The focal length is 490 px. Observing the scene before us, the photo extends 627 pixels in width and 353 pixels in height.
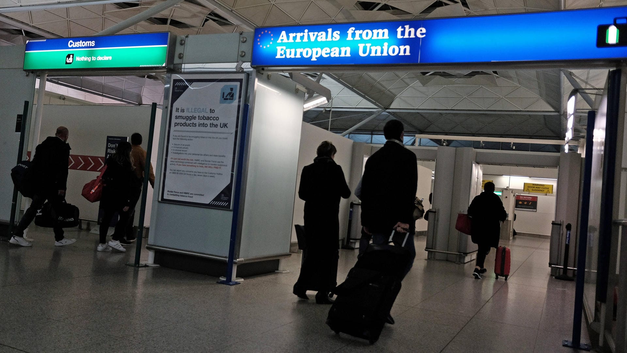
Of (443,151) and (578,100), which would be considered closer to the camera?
(443,151)

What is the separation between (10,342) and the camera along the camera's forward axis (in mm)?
2912

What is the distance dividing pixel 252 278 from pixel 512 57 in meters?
3.75

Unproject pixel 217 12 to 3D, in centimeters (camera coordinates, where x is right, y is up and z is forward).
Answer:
(-288, 494, 1477)

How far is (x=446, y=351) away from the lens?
3.60 metres

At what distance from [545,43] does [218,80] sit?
11.8 ft

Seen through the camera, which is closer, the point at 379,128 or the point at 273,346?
the point at 273,346

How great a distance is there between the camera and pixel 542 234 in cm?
2527

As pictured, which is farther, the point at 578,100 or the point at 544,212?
the point at 544,212

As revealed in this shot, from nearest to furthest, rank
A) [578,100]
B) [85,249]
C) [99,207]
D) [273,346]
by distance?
[273,346], [85,249], [99,207], [578,100]

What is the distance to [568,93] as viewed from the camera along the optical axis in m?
16.7

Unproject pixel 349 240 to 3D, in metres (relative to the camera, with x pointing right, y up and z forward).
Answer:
(0.82, -1.45, 11.18)

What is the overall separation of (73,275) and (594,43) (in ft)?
17.8

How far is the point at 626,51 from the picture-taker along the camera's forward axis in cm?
407

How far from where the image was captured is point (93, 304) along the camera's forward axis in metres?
3.99

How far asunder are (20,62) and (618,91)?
7.94 meters

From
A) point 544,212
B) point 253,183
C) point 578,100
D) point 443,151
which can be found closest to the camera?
point 253,183

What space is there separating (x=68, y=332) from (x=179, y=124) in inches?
132

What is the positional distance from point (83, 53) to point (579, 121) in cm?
1607

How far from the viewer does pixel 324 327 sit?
3.96 metres

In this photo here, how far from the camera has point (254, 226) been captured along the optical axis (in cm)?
602

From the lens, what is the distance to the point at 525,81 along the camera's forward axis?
18.0 metres

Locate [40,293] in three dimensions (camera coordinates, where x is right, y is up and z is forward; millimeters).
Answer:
(-2323, -997, 4176)
